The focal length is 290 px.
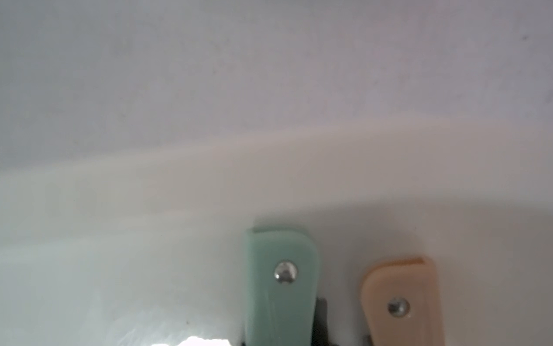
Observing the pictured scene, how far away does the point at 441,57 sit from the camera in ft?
0.262

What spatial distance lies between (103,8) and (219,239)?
0.068 m

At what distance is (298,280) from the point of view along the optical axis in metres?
0.082

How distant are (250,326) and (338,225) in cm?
3.8

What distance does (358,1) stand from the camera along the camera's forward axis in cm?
8.1

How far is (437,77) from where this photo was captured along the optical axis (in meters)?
0.080

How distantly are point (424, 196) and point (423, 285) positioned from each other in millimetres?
23

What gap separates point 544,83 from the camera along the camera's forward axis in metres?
0.078

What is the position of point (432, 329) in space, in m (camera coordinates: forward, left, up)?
(0.076, -0.043, -0.040)

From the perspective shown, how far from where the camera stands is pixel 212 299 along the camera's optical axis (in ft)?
0.300

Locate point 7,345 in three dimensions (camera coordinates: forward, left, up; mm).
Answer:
(98, 91, -55)

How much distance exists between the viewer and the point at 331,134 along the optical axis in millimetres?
84

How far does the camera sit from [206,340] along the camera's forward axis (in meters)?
0.093

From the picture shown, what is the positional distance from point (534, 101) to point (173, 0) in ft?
0.330

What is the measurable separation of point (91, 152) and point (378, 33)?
87mm

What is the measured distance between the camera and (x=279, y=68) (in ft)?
0.274

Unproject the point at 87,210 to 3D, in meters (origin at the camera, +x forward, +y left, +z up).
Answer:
(0.091, 0.058, -0.011)

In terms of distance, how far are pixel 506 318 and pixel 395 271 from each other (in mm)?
40
